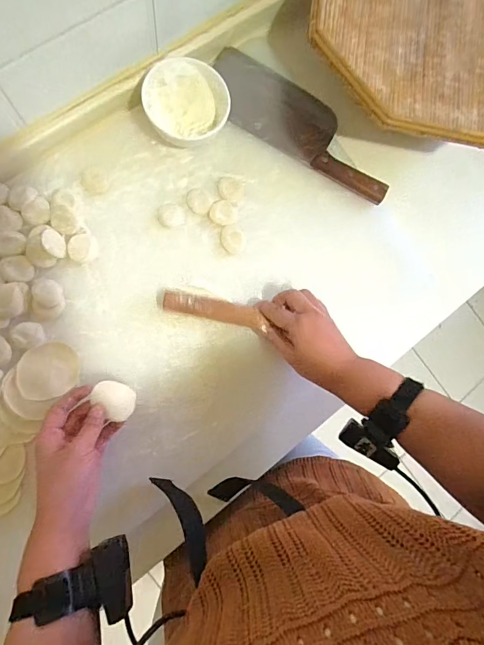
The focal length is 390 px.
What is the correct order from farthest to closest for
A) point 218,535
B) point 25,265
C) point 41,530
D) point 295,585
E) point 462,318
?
point 462,318, point 25,265, point 218,535, point 41,530, point 295,585

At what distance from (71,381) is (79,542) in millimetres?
191

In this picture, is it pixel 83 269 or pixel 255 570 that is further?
pixel 83 269

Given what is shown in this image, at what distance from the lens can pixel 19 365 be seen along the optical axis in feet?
1.63

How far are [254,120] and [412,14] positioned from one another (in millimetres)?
260

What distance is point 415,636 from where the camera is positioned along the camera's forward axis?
20.5 centimetres

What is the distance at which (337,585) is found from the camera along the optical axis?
9.82 inches

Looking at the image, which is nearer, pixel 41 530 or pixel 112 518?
pixel 41 530

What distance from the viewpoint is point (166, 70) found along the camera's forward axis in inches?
19.94

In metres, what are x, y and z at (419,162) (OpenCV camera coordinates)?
(0.280, -0.252, 0.608)

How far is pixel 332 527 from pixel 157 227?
0.42 metres

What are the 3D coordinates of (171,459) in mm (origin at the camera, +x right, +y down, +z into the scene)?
(-95, 185, 519)

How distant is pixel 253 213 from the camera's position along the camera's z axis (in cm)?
56.1

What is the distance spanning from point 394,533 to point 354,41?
582 millimetres

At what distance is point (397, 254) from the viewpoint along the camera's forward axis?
62.9cm

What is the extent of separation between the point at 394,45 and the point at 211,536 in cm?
68.1

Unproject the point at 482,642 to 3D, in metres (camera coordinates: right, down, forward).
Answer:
(0.120, 0.160, 0.193)

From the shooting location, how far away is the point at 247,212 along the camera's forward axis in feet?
1.83

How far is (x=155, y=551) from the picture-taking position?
508 mm

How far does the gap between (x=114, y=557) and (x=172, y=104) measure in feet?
1.81

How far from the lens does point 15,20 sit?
0.49 meters

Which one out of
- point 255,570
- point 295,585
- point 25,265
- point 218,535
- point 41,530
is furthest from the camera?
point 25,265

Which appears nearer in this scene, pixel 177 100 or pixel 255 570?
pixel 255 570
